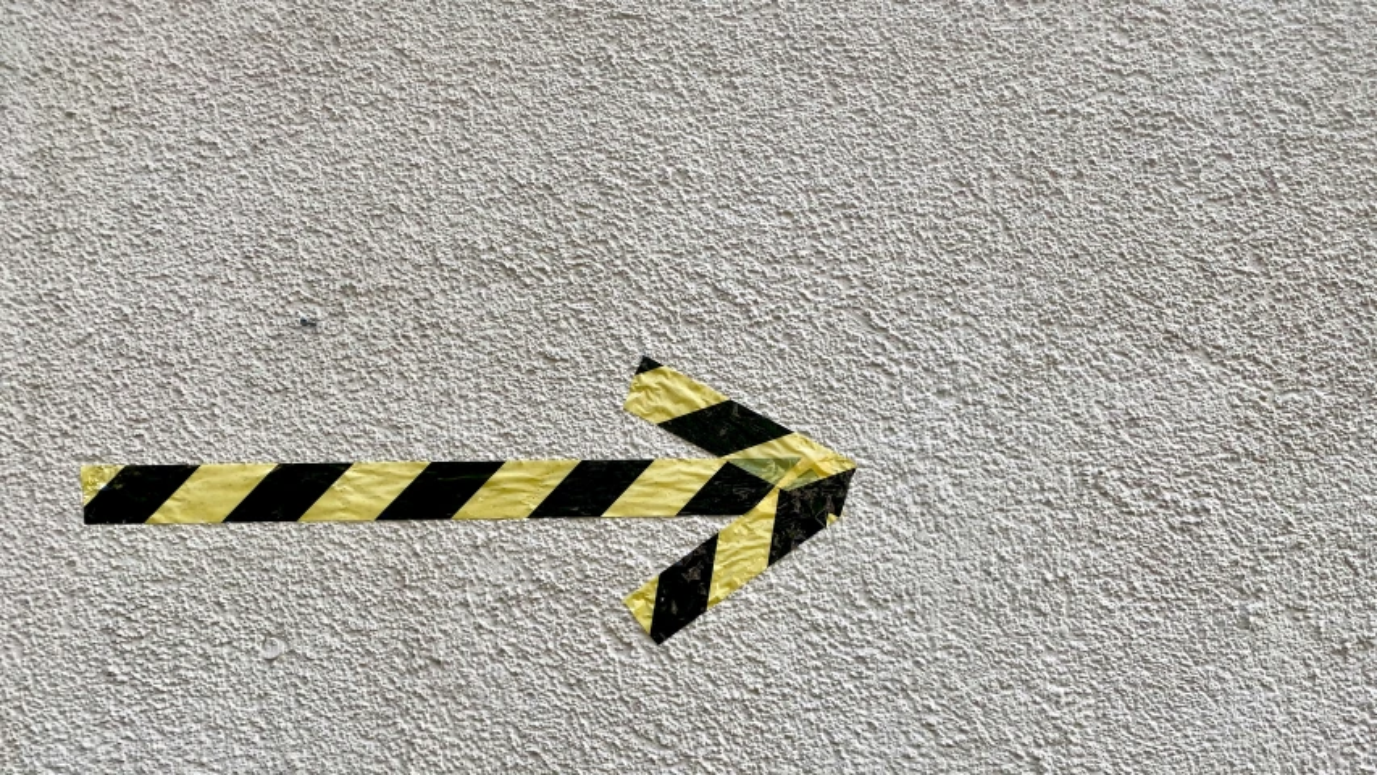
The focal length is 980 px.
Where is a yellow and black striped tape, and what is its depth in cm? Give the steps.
Pixel: (539, 488)
Endpoints: (87, 494), (843, 494)
Span in the image = 843 − 87 = 756 px
Physical span ≈ 65.0 cm
Depth = focal length × physical span ÷ span in the image = 980 × 65.0 ÷ 756 = 84.3 cm
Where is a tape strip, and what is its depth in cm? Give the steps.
Pixel: (417, 493)
Endpoints: (83, 488), (770, 488)
Span in the image = 770 − 83 = 687 px
Physical span ≈ 59.0 cm
Depth = focal length × physical span ÷ span in the image = 980 × 59.0 ÷ 687 = 84.2 cm
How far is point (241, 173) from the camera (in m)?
0.85
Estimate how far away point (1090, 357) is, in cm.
84.3
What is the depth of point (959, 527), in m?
0.84
